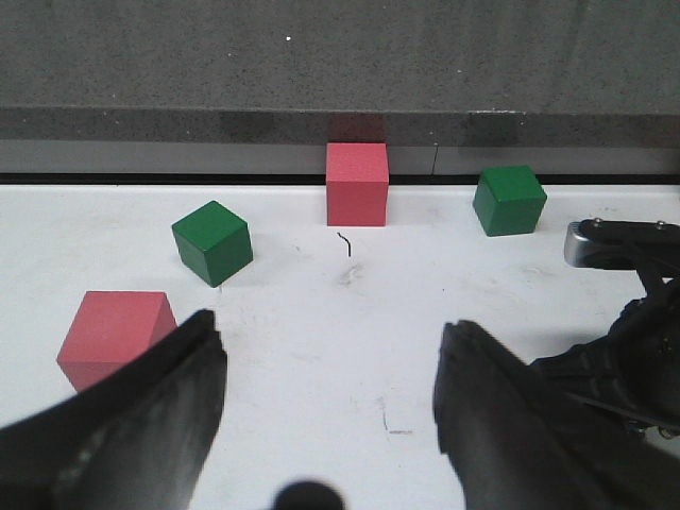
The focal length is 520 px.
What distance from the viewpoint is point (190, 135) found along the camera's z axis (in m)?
0.526

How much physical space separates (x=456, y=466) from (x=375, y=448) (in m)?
0.285

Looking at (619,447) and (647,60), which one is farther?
(647,60)

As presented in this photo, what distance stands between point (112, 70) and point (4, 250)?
0.210 meters

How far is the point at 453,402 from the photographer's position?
10.7 cm

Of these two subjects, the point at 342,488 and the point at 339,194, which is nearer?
the point at 342,488

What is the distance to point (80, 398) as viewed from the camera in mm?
75

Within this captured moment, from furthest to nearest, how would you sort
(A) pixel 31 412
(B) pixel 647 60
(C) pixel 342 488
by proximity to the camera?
(B) pixel 647 60 > (A) pixel 31 412 > (C) pixel 342 488

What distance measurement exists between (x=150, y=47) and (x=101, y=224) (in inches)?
8.35

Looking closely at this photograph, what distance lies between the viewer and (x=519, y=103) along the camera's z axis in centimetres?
51.6

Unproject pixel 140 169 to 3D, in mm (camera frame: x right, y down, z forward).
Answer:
(-218, -67, 570)

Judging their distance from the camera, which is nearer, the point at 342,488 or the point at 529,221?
the point at 342,488

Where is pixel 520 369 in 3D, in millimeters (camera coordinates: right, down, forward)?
(31, 24, 90)

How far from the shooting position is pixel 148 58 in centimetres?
57.1

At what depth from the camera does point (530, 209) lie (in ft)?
1.631

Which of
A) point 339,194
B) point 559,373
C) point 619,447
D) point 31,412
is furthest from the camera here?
point 339,194

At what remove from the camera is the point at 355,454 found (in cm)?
36.6

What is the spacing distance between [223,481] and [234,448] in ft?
0.073

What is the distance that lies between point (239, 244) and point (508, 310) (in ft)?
0.799

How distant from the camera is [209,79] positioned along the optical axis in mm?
543

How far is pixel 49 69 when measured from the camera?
554 millimetres

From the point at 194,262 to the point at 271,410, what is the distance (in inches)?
5.97

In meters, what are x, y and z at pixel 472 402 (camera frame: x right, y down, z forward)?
(0.025, 0.032, 0.098)
